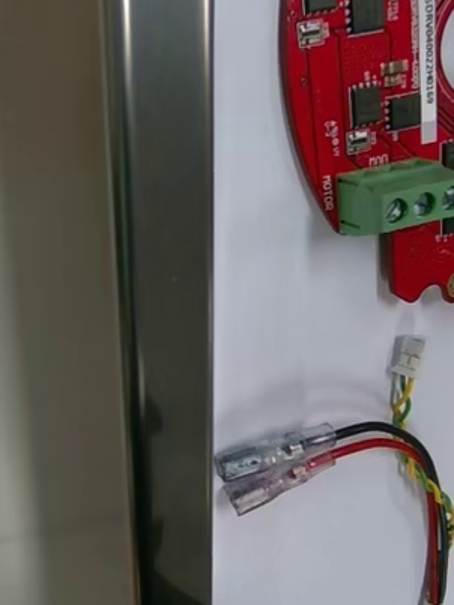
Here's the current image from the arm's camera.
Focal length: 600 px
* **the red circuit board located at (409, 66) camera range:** 13 centimetres
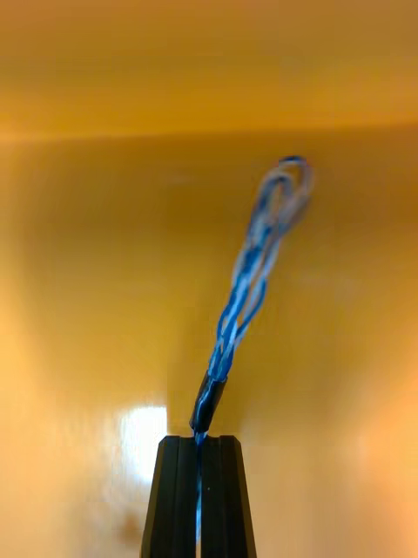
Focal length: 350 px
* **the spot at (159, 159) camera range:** 10 centimetres
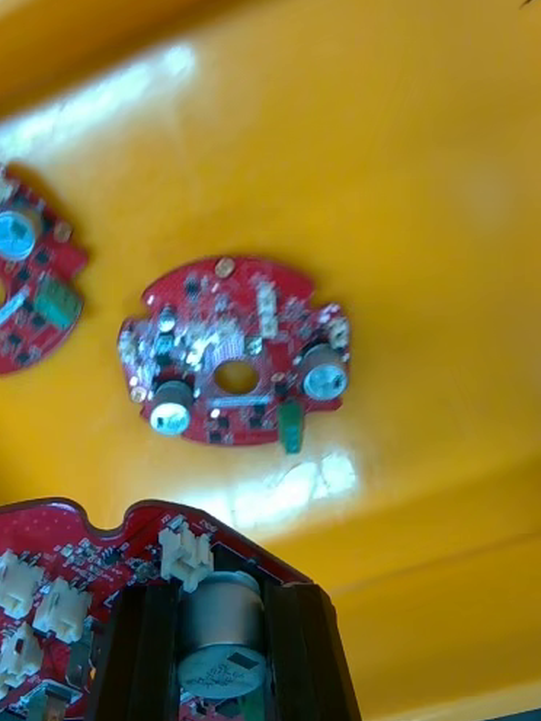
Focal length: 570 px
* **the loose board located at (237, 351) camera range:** 23 centimetres
